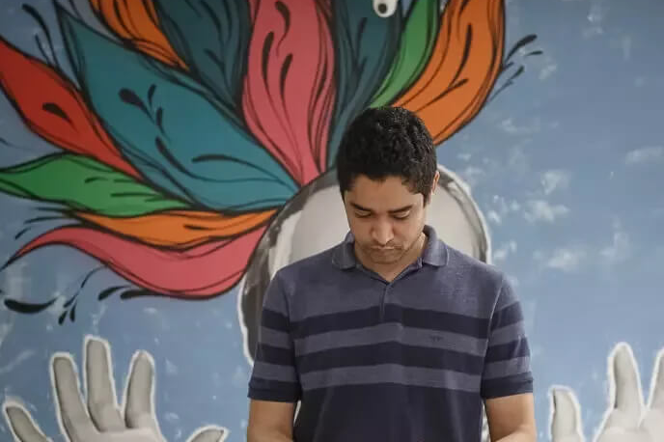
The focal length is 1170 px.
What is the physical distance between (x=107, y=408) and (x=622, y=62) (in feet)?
6.99

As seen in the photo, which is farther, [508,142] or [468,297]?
[508,142]

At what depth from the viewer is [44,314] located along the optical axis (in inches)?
159

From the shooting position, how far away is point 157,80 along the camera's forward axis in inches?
160

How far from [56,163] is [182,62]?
0.56 metres

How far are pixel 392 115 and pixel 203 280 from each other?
1.77 meters

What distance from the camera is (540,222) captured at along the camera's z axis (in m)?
3.98

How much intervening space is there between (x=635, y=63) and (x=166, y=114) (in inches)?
64.0

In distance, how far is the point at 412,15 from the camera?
13.3ft

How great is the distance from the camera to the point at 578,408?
13.0 feet

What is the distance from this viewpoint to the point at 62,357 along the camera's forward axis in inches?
158

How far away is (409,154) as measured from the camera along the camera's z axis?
2.33m

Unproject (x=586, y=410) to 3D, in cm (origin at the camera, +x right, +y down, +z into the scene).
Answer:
(87, 65, 395)

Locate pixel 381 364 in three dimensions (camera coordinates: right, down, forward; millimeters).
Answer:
(102, 293, 2384)

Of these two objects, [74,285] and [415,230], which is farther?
[74,285]

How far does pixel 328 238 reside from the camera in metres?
3.99

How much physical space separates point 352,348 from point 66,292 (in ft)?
6.20

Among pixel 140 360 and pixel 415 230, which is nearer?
pixel 415 230

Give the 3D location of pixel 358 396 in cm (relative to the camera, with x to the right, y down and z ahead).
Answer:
(5, 36, 239)

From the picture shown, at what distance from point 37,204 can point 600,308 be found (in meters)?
1.96

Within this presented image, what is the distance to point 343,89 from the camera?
159 inches
